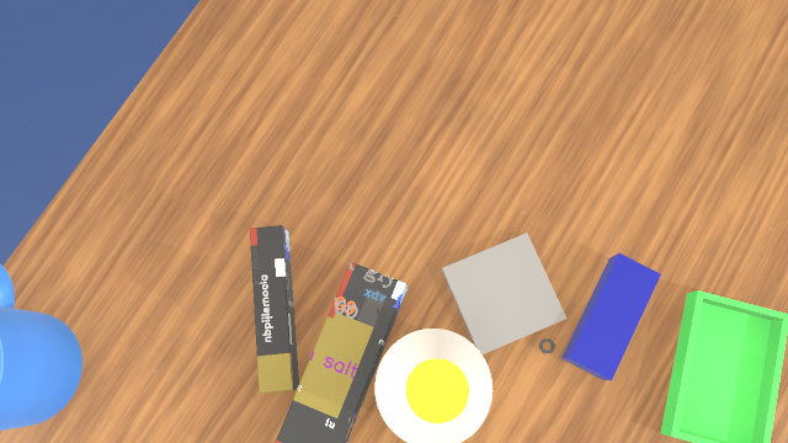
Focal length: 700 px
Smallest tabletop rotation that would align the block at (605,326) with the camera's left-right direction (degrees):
62
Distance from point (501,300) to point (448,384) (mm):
158
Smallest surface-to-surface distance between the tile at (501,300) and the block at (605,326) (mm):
10
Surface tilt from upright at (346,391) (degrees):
90
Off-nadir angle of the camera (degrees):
12
